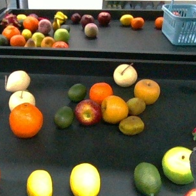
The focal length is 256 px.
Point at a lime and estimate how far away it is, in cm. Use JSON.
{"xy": [63, 116], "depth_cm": 77.2}
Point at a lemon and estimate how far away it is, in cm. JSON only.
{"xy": [39, 187], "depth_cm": 55.0}
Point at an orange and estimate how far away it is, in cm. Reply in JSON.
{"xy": [26, 120], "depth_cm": 71.0}
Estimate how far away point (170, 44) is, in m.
1.467
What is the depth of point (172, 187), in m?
0.592
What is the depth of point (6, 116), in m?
0.833
